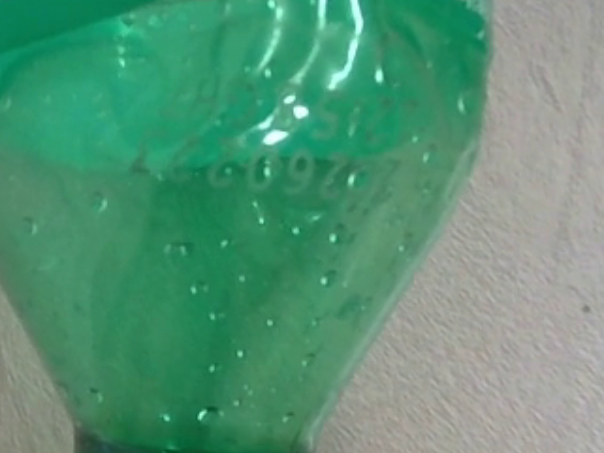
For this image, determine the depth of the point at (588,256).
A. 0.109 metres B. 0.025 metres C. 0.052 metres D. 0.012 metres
A

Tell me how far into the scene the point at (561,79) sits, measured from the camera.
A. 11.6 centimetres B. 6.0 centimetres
A

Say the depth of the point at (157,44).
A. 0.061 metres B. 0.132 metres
A

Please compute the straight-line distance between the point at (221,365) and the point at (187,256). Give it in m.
0.012 metres

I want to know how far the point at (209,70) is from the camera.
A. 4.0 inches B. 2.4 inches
B

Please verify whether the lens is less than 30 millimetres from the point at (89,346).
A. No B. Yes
A

